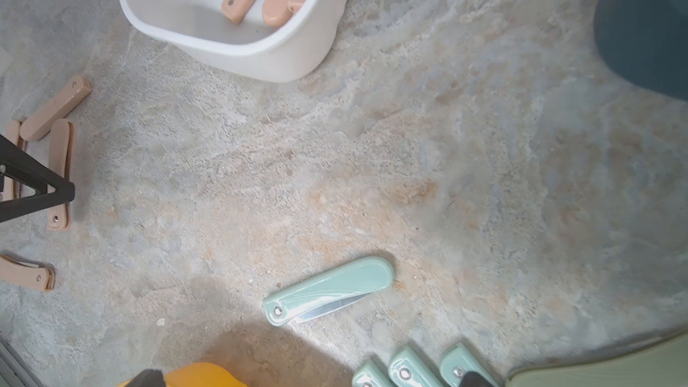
- the teal knife at (346,283) side relative to gripper (left/right): right
- the teal knife at (346,283) forward distance from tips along the gripper's axis: 11cm
